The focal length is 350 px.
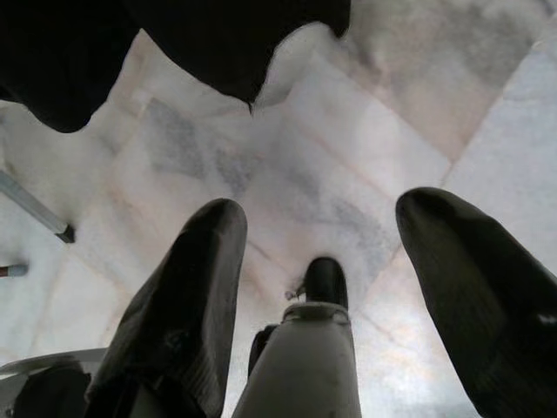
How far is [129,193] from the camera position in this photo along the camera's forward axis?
68.3cm

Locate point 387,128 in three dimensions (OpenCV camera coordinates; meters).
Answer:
(0.182, -0.130, 0.610)

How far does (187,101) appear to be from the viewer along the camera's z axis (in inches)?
26.20

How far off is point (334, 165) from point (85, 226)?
0.51m

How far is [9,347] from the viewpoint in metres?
0.72

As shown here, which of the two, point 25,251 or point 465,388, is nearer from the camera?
point 465,388

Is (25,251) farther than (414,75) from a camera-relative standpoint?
Yes

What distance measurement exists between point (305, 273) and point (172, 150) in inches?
13.45

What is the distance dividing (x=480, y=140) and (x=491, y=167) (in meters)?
0.05

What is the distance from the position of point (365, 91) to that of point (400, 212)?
1.837ft

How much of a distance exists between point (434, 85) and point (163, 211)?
1.773ft

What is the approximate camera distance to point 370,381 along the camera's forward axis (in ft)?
2.00

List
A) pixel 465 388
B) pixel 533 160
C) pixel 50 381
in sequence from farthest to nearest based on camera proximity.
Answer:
pixel 533 160 → pixel 50 381 → pixel 465 388

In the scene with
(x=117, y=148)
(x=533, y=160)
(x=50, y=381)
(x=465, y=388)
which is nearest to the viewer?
(x=465, y=388)

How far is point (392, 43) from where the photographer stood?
1.999 ft

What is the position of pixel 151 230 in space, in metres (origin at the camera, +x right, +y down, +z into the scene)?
(-0.253, 0.052, 0.675)

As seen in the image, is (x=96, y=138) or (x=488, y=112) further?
(x=96, y=138)

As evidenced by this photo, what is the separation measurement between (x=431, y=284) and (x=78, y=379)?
0.39 meters

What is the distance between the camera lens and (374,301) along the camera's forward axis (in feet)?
2.00

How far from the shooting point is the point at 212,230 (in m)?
0.08

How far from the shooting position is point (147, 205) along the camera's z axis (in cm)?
67.7

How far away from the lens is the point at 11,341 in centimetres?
72.0

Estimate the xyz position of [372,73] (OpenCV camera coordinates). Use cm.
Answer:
(15.7, -22.7, 61.3)
